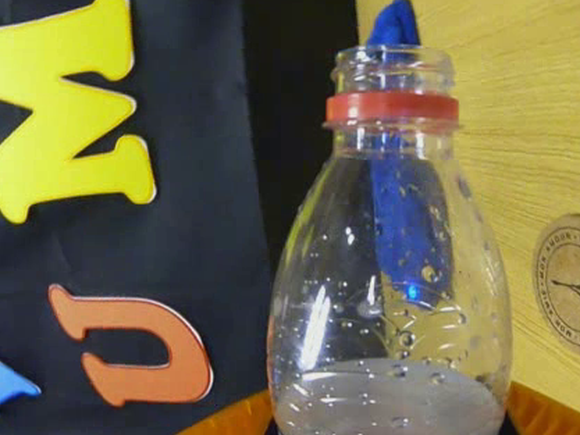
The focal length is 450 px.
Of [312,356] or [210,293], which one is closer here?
[312,356]

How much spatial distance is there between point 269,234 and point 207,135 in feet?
0.621

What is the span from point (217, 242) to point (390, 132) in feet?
1.997

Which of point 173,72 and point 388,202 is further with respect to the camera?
point 173,72

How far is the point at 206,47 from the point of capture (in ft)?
1.916

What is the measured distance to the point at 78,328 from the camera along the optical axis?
0.734 metres

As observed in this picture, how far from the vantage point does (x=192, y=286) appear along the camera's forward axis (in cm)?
69.9

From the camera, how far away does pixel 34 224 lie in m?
0.679

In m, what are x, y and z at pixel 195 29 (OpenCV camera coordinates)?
(-0.149, -0.298, 0.573)

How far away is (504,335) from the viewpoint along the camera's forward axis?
0.090 meters

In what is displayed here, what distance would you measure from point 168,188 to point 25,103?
29.7cm

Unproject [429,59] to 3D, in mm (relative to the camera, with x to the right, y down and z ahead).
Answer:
(29, -40, 87)

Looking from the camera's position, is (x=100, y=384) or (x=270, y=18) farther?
(x=100, y=384)

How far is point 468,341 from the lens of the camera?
0.084m

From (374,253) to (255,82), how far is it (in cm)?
57.0

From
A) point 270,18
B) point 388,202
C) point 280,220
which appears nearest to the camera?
point 388,202

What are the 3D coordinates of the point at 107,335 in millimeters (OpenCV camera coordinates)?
(-343, 242, 737)

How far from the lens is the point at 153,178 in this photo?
65.0cm

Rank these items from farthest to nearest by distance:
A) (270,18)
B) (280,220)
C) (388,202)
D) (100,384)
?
(100,384)
(280,220)
(270,18)
(388,202)

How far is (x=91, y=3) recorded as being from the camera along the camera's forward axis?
54.6cm

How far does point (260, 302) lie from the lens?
27.62 inches

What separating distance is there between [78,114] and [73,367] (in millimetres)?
539

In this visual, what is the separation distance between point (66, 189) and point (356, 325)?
0.688m
